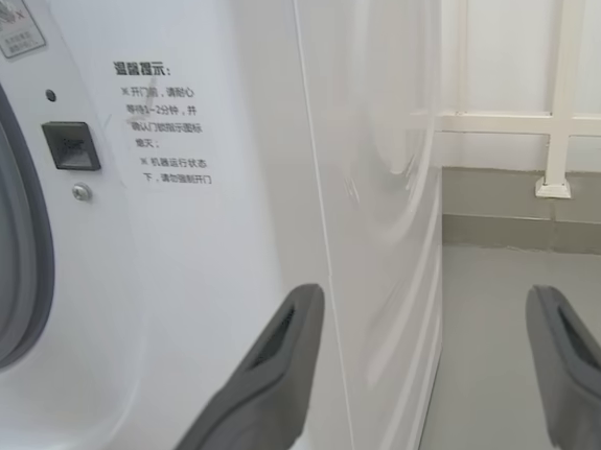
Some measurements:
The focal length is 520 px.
Query: For point (336, 128) and point (492, 8), which is farther from the camera? Answer in a sentence.
Result: Between point (336, 128) and point (492, 8), the one lying at greater depth is point (492, 8).
Query: From the camera, how far is point (393, 75)? Measure in cm. Answer in a sentence.
Result: The distance from the camera to point (393, 75) is 39.3 cm.
Query: From this vantage point, how far off is point (58, 249)? Measure in cm. Answer in a sentence.
Result: Looking through the camera, point (58, 249) is about 29.7 cm away.
